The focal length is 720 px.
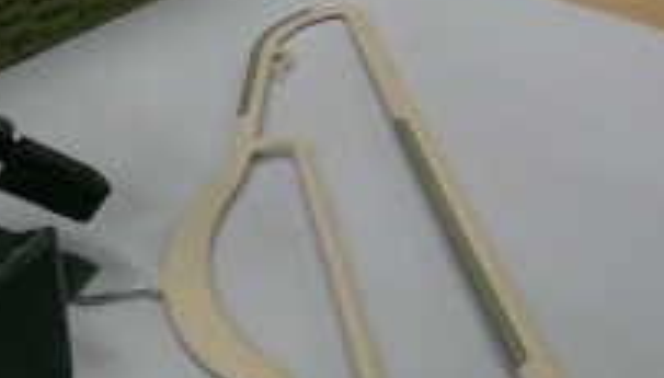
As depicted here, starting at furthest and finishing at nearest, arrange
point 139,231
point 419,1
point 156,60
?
point 419,1 → point 156,60 → point 139,231

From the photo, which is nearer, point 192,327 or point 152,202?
point 192,327

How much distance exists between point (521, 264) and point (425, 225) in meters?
0.043

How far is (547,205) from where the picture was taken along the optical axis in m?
0.306

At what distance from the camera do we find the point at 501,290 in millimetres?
266

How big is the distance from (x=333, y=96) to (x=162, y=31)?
5.26 inches

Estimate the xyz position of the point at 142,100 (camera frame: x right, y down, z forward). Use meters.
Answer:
(-0.102, -0.048, 0.386)

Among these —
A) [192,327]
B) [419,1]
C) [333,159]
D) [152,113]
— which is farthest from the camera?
[419,1]

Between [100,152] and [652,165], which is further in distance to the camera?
[100,152]

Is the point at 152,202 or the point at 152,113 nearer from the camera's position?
the point at 152,202

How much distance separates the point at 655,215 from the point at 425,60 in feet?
0.510

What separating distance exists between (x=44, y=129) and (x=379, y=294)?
20.7cm

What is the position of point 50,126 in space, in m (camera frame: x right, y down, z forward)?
(-0.147, -0.033, 0.373)

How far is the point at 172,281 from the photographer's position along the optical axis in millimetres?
280

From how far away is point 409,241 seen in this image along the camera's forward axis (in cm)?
29.4

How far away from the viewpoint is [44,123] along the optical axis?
375 millimetres

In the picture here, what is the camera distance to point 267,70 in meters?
0.393

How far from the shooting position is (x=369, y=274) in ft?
0.925

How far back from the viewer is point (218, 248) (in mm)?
297

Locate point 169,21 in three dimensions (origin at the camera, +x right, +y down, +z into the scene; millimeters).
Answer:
(-103, -106, 454)

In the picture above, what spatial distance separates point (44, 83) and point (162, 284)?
18.6 centimetres

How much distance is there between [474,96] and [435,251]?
0.376 ft

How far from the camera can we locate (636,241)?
0.287 meters
